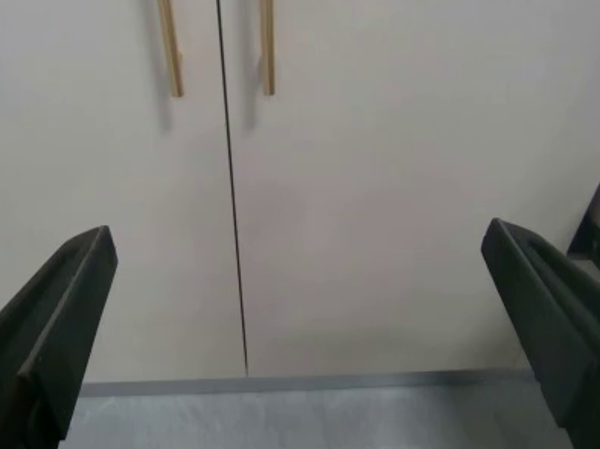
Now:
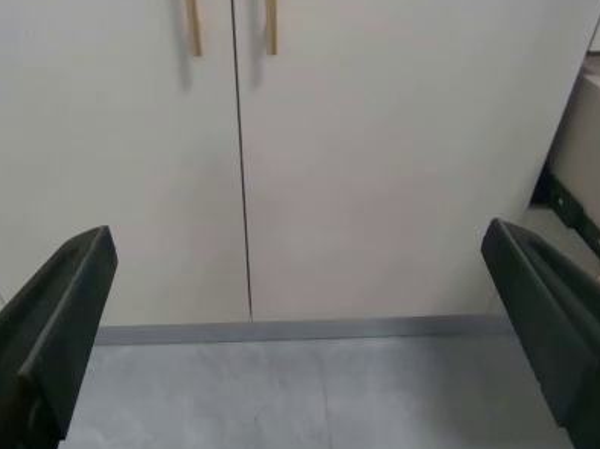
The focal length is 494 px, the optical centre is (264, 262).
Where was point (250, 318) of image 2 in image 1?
[246, 374]
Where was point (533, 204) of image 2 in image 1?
[571, 253]
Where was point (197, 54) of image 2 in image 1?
[178, 94]
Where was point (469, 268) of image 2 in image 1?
[491, 313]
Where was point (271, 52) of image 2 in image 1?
[269, 92]
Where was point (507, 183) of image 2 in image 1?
[542, 231]
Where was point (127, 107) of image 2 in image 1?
[96, 153]
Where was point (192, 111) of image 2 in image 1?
[175, 157]
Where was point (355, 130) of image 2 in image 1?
[368, 176]
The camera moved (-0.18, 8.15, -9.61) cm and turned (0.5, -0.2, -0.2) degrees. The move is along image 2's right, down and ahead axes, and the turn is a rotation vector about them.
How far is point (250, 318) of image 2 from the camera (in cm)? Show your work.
Match in image 1: (246, 374)
Lens distortion: small
With the camera's turn undone = (246, 374) rotated by (-0.5, 0.2, 0.2) degrees = (247, 378)
Shift in y = 378 − 318 = 60 px
Pixels from centre = 378 − 262 = 116 px
Depth = (focal length × move down − pixels from centre × move ahead) ÷ shift = (494 × 8.15 − 116 × (-9.61)) ÷ 60 = (4026.1 − (-1114.76)) ÷ 60 = 5140.86 ÷ 60 = 85.7 cm
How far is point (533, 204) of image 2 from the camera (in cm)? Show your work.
Match in image 1: (571, 253)
Lens distortion: small
With the camera's turn undone = (571, 253) rotated by (-0.5, 0.2, 0.2) degrees = (573, 258)
Shift in y = 258 − 204 = 54 px
Pixels from centre = 258 − 262 = -4 px
Depth = (focal length × move down − pixels from centre × move ahead) ÷ shift = (494 × 8.15 − (-4) × (-9.61)) ÷ 54 = (4026.1 − 38.44) ÷ 54 = 3987.66 ÷ 54 = 73.8 cm
